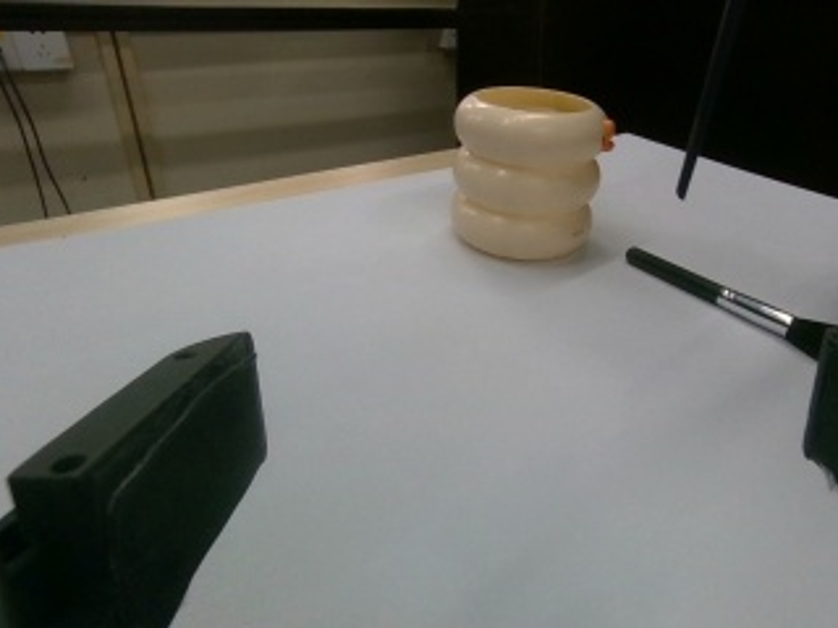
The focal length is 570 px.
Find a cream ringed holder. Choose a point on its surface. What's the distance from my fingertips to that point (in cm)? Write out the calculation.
Where the fingertips would meet: pixel (525, 352), depth ≈ 11.4 cm
Cream ringed holder: pixel (527, 168), depth ≈ 35.7 cm
Forward = object depth - fingertip depth = 35.7 - 11.4 = 24.3 cm
Right of the fingertips ≈ 2.2 cm
Down from the fingertips ≈ -9.9 cm
Distance = sqrt(forward^2 + right^2 + down^2) = sqrt(24.3^2 + 2.2^2 + (-9.9)^2) = 26.3 cm
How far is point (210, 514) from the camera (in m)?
0.07
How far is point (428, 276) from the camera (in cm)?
36.5
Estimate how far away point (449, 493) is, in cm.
22.0
